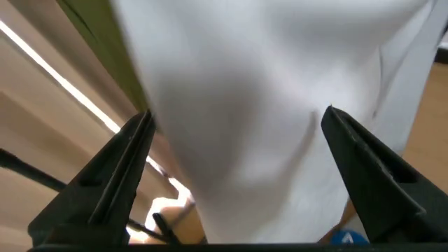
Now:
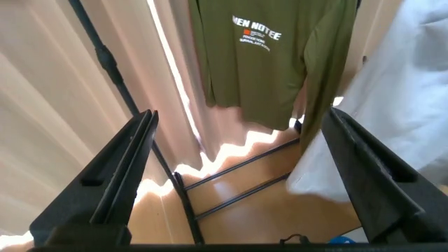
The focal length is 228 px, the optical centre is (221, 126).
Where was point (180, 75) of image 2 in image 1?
[106, 115]
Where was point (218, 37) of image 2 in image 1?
[129, 60]
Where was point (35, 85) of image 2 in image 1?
out of view
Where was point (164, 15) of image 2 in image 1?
[51, 55]
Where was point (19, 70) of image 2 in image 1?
out of view
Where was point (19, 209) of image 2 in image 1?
out of view
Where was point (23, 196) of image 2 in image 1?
out of view
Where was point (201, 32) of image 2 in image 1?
[108, 60]
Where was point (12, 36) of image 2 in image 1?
out of view
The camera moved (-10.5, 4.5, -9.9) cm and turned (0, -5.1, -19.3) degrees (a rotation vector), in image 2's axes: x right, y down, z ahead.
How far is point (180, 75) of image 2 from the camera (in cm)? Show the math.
Same point in image 1: (106, 115)
Lens distortion: small
Corrected for the turn = (106, 115) rotated by (0, 5.1, 19.3) degrees = (140, 83)
Parallax in x = 140 - 180 = -40 px
Pixels from centre = 140 - 221 = -81 px
Depth = (focal length * move right - pixels from centre * move ahead) / parallax = (228 * (-10.5) - (-81) * (-9.9)) / (-40) = (-2394 - 801.9) / (-40) = -3195.9 / (-40) = 79.9 cm
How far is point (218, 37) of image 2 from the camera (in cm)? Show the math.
Same point in image 1: (129, 60)
Lens distortion: small
Corrected for the turn = (129, 60) rotated by (0, 5.1, 19.3) degrees = (177, 39)
Parallax in x = 177 - 218 = -41 px
Pixels from centre = 177 - 221 = -44 px
Depth = (focal length * move right - pixels from centre * move ahead) / parallax = (228 * (-10.5) - (-44) * (-9.9)) / (-41) = (-2394 - 435.6) / (-41) = -2829.6 / (-41) = 69.0 cm
